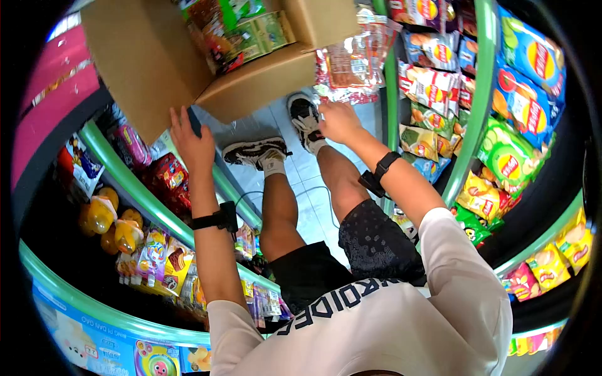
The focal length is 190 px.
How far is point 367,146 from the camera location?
15.36 inches

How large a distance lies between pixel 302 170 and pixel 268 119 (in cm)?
36.8

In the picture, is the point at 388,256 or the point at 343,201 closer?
the point at 388,256

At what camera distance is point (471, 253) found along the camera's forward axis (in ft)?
0.631

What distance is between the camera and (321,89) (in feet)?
2.088

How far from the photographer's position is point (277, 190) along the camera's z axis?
639 millimetres

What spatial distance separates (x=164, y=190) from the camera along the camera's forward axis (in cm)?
52.3

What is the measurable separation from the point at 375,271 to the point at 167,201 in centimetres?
68.2

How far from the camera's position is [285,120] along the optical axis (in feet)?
2.570

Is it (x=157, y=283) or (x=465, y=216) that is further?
(x=465, y=216)

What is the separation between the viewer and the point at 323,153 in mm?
666

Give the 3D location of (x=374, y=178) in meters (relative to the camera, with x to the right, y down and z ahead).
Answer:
(0.152, -0.016, 0.400)

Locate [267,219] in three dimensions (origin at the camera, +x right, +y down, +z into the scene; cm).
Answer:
(-11.5, 10.4, 58.0)

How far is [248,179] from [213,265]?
690 millimetres

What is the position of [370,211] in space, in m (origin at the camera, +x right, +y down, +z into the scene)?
(0.155, 0.063, 0.435)

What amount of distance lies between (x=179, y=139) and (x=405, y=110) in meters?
0.775

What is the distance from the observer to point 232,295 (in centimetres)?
29.0

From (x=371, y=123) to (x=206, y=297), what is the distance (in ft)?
3.458

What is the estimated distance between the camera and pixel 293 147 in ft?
2.976

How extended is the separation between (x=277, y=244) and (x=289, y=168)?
0.514 m
